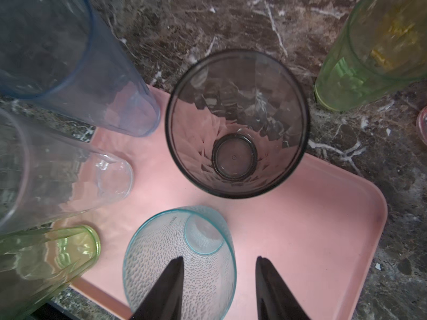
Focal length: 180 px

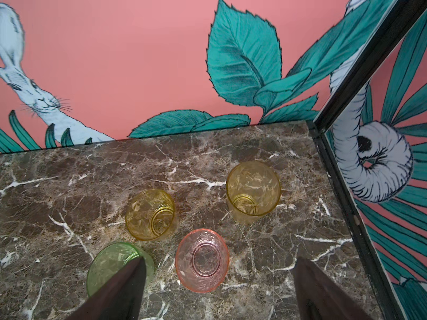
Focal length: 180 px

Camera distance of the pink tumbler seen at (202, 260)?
0.352 metres

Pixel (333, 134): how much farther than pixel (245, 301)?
0.179 metres

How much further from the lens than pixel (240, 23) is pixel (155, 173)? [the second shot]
0.137 metres

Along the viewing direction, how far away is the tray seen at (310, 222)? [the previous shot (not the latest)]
0.221 metres

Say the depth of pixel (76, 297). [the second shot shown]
0.336 metres

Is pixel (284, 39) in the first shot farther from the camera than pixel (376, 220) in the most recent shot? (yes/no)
no

